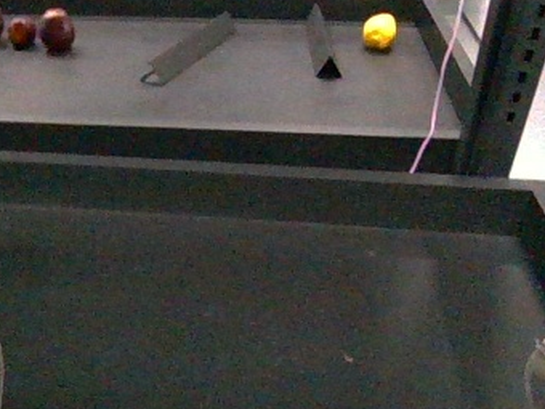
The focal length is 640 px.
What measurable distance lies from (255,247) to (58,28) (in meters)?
0.78

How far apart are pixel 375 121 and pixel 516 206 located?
0.33 m

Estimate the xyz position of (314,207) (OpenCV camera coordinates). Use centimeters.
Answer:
(5.2, 0.4, 81.2)

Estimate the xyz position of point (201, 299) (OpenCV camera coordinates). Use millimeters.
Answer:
(-79, 104, 698)

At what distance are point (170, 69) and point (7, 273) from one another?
1.996ft

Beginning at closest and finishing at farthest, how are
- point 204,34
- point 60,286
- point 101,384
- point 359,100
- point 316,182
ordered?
point 101,384 < point 60,286 < point 316,182 < point 359,100 < point 204,34

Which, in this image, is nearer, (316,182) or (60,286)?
(60,286)

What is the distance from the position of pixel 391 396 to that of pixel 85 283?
351 millimetres

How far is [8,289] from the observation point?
2.270ft

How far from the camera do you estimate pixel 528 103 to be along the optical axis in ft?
2.50

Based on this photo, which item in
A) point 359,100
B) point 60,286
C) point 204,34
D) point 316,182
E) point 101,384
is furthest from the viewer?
point 204,34

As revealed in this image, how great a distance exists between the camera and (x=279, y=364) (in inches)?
24.54

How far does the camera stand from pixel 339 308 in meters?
0.70

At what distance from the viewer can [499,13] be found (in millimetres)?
732

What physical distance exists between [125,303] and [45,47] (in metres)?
0.84

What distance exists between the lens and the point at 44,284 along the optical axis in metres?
0.70

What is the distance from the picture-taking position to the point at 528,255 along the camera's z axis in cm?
78.5

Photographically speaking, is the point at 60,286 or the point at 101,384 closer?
the point at 101,384

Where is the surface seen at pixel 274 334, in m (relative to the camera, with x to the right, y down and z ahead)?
(0.002, 0.134, 0.660)

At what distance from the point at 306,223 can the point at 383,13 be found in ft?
2.72

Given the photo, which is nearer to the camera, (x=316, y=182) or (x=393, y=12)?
(x=316, y=182)

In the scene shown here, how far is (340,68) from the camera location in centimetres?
125.2

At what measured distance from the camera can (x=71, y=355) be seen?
61.5 centimetres
